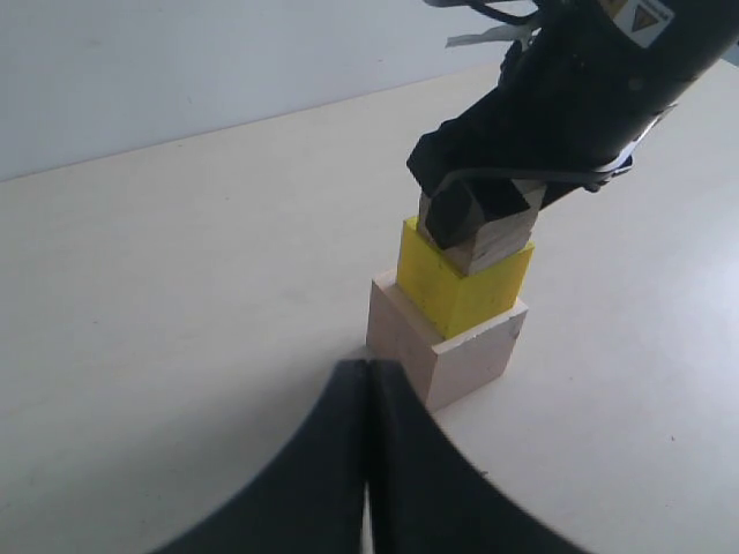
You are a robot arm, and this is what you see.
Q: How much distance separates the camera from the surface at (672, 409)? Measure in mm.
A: 437 mm
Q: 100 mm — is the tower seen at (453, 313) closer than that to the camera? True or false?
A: False
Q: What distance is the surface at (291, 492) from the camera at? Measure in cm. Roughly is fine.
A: 7 cm
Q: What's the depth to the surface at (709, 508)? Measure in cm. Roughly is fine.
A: 38 cm
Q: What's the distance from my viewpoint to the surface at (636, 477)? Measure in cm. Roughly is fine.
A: 40 cm
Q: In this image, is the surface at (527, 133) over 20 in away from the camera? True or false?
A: False
